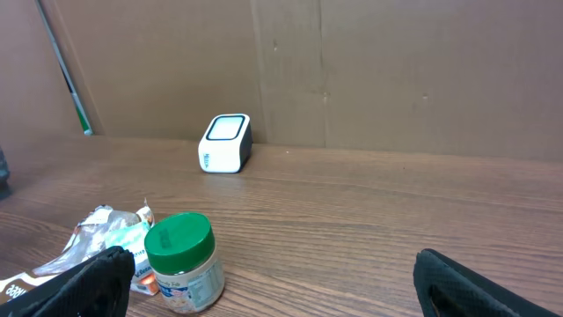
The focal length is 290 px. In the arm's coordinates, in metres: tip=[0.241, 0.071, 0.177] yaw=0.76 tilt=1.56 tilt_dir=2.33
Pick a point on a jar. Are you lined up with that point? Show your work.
Jar: at (180, 246)
Going straight down, the gripper lands: below the picture
Gap right in the picture ≈ -0.102 m
Gap up in the picture ≈ 0.132 m
Picture right, in the arm's axes = (cos(yaw), sin(yaw)) = (cos(0.76), sin(0.76)) = (0.725, 0.689)
Picture up, in the arm's axes = (-sin(yaw), cos(yaw)) = (-0.689, 0.725)
Move = gap right × picture right + gap up × picture up = -0.102 × (0.725, 0.689) + 0.132 × (-0.689, 0.725) = (-0.165, 0.025) m
New position = tip + move = (0.241, 0.071) + (-0.165, 0.025) = (0.076, 0.096) m
Length of the move = √((-0.165)² + 0.025²) = 0.167 m
Lined up (within 0.02 m)? 0.167 ≥ 0.02, so no
